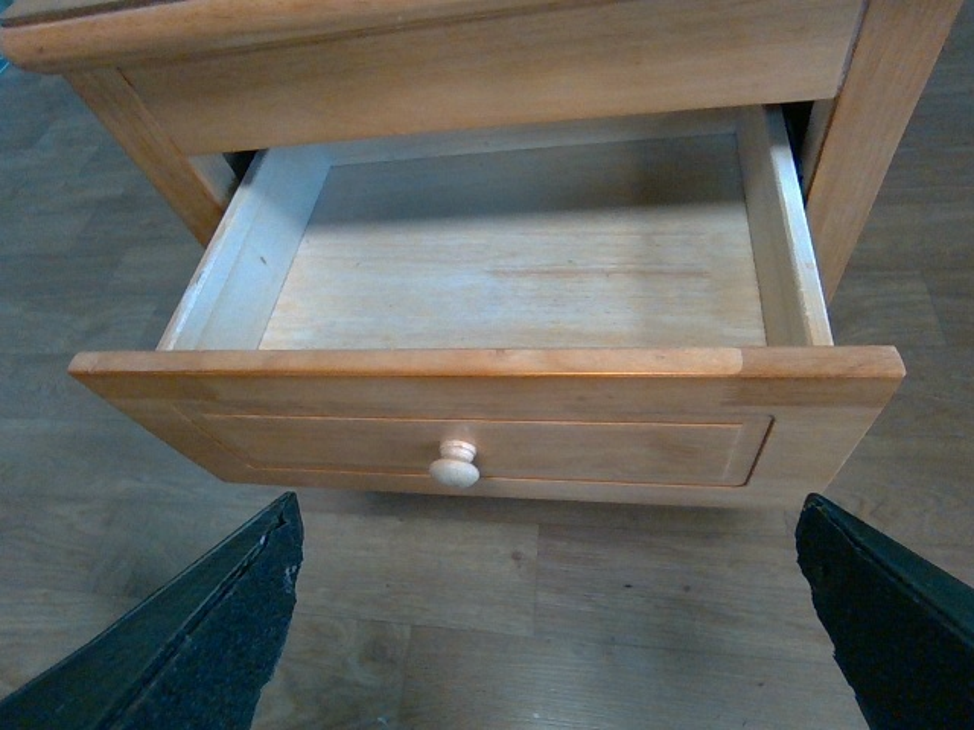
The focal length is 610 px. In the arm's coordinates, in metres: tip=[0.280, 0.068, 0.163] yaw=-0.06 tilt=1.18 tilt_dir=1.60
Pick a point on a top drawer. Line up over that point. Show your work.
Top drawer: at (501, 280)
Spot straight below the gripper: below the picture
Offset right in the picture ≈ -0.041 m
Offset up in the picture ≈ 0.255 m
Picture right, in the arm's axes = (cos(yaw), sin(yaw)) = (cos(-0.06), sin(-0.06)) = (0.998, -0.060)
Picture up, in the arm's axes = (-sin(yaw), cos(yaw)) = (0.060, 0.998)
Move = offset right · picture right + offset up · picture up = -0.041 · (0.998, -0.060) + 0.255 · (0.060, 0.998) = (-0.026, 0.257) m
Goal = tip + move = (0.280, 0.068) + (-0.026, 0.257) = (0.254, 0.325) m
Distance to move = √((-0.026)² + 0.257²) = 0.258 m
Lined up already (within 0.02 m)? 0.258 ≥ 0.02, so no
